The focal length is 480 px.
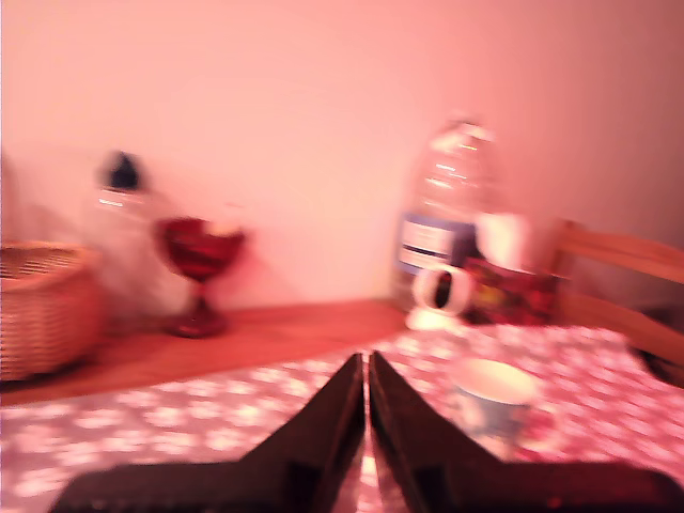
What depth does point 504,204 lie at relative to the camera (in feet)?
3.235

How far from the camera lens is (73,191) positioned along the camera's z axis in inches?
24.43

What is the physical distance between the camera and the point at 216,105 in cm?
67.1

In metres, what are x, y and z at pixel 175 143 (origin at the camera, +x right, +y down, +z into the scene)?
(-0.231, -0.160, 0.660)

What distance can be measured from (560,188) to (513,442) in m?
0.754

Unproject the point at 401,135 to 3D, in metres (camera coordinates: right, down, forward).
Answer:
(0.095, -0.215, 0.826)

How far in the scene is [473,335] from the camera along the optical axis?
2.254 feet

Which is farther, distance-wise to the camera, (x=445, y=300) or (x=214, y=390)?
(x=445, y=300)

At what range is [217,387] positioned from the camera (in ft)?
1.730

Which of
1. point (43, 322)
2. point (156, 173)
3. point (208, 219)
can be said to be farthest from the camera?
point (208, 219)

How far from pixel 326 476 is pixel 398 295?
2.738 ft

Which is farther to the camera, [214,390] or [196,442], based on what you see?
[214,390]

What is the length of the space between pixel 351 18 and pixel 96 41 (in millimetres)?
354

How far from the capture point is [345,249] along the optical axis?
33.04 inches

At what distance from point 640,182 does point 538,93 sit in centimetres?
42.6

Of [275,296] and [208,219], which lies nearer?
[208,219]

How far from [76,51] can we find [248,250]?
338 millimetres

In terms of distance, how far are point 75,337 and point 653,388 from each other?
710 mm

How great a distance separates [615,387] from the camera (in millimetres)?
629

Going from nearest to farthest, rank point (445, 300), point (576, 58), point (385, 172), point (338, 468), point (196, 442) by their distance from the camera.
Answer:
1. point (338, 468)
2. point (196, 442)
3. point (445, 300)
4. point (385, 172)
5. point (576, 58)

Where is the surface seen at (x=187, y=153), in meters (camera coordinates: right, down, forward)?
(-0.219, -0.149, 0.670)

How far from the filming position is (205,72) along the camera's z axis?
0.652m

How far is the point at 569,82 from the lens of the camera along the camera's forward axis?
973 millimetres
